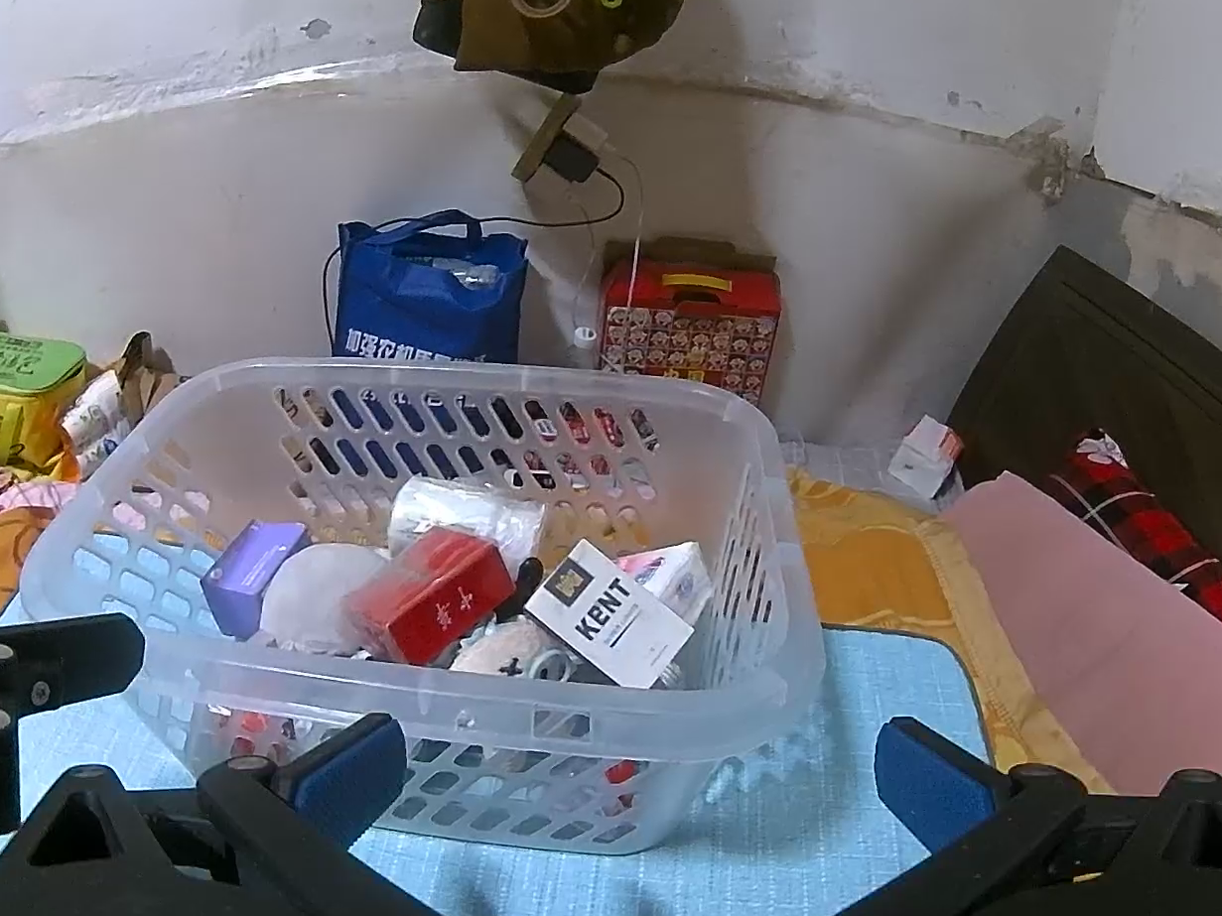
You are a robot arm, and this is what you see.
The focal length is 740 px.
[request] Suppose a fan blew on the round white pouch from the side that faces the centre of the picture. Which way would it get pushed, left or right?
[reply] Left.
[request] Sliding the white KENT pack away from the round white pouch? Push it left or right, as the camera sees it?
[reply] Right.
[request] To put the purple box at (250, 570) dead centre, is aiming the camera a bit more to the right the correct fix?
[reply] No.
